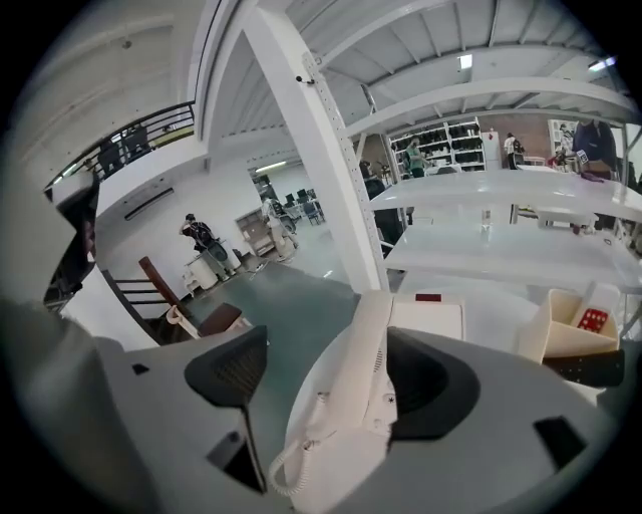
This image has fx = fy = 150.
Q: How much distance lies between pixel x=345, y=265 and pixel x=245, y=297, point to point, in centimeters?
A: 183.9 cm.
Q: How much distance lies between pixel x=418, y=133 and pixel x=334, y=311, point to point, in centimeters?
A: 557.8 cm.
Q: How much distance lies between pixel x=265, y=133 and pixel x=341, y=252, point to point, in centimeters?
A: 348.7 cm.
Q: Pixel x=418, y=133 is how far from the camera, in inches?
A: 137.5 in.
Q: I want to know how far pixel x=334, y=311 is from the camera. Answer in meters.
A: 1.425 m.
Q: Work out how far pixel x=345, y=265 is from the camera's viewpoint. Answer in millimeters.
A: 1157 mm.
